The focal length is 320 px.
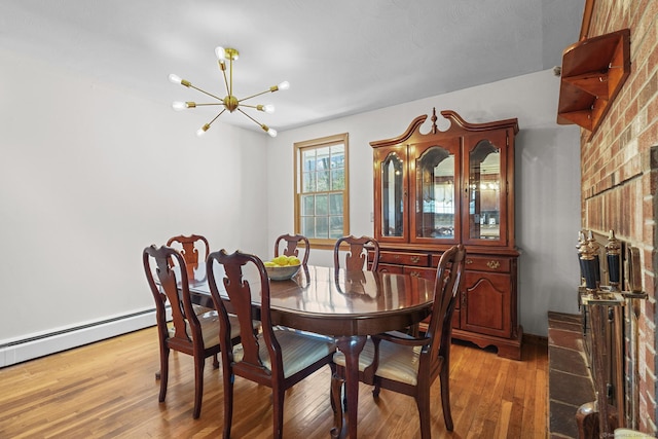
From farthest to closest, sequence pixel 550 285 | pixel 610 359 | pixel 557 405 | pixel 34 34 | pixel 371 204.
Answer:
pixel 371 204 → pixel 550 285 → pixel 34 34 → pixel 557 405 → pixel 610 359

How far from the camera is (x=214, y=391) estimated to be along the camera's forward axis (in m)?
2.29

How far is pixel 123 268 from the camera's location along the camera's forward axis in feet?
11.3

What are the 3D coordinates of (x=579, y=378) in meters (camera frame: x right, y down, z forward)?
(1.39, 0.88, 1.79)

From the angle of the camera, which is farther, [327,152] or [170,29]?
[327,152]

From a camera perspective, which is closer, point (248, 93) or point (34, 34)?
point (34, 34)

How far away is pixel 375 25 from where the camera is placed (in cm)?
226

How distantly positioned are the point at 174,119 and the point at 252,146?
48.0 inches

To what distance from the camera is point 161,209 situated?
12.5 ft

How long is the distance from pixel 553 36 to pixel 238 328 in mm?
3093

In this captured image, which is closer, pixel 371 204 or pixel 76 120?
pixel 76 120

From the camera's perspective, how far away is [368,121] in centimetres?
406

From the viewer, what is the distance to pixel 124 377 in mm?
2492

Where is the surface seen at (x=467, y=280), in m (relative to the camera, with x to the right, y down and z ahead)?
(1.24, 0.54, 2.90)

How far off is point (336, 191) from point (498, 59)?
236 cm

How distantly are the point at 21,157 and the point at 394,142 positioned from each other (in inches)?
134

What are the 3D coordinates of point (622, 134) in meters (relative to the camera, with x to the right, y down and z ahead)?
(1.13, -0.33, 1.25)

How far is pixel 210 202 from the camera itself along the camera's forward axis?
4.33 meters

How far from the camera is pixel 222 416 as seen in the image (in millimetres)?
1988

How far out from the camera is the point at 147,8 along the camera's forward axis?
6.81ft

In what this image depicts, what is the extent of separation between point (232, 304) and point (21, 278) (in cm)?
241

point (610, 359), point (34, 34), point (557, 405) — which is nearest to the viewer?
point (610, 359)

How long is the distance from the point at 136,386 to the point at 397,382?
76.8 inches
